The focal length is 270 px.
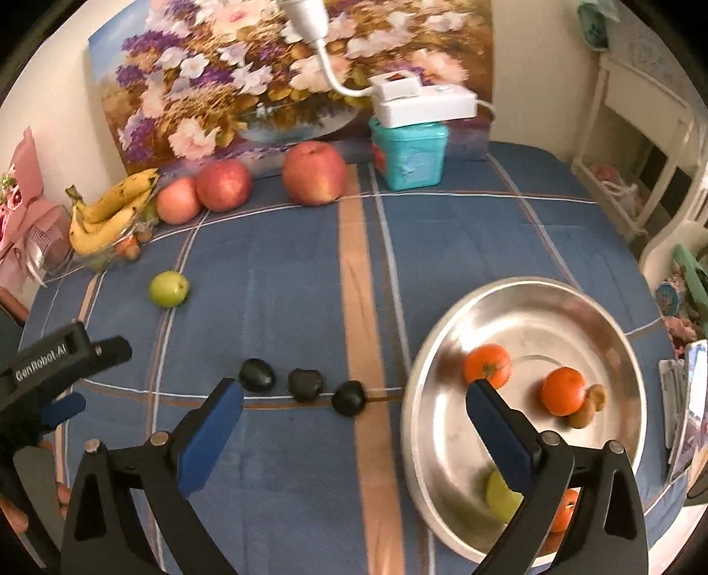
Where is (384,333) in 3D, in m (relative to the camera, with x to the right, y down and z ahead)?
(0.025, 0.023, 0.213)

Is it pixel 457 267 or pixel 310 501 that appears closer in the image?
pixel 310 501

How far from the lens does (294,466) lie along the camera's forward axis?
16.8cm

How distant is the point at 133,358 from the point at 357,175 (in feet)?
1.16

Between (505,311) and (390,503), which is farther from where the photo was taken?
(505,311)

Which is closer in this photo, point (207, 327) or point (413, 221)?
point (207, 327)

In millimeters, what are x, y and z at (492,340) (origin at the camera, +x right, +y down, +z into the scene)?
(114, 30, 200)

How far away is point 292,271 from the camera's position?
25.0 cm

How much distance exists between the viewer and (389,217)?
0.905ft

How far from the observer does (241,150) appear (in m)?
0.32

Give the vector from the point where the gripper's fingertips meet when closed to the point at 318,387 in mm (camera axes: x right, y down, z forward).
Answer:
(-25, 23, 57)

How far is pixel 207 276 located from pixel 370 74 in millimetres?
312

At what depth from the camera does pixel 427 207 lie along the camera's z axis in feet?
0.93

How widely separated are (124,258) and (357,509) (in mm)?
441

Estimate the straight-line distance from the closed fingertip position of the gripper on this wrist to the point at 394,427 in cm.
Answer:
7.6

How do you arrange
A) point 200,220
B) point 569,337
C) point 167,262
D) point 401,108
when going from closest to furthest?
point 569,337 < point 401,108 < point 167,262 < point 200,220

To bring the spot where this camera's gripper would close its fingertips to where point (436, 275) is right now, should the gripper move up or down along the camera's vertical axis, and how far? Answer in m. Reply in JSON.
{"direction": "up", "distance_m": 0.062}

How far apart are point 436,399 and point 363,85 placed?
1.168 feet

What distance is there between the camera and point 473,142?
1.044ft

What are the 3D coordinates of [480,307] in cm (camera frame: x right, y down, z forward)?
(9.8, 0.3, 19.3)

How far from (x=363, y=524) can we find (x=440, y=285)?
201 millimetres

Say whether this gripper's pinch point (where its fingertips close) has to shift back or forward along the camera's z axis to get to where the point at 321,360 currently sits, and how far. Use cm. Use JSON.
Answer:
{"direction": "forward", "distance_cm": 7.9}

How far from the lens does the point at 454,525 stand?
0.12m

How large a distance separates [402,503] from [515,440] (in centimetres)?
12.7

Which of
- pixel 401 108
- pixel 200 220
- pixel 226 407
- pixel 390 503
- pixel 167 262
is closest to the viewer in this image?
pixel 226 407

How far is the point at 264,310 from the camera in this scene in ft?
0.77

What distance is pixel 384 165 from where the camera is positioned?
11.48 inches
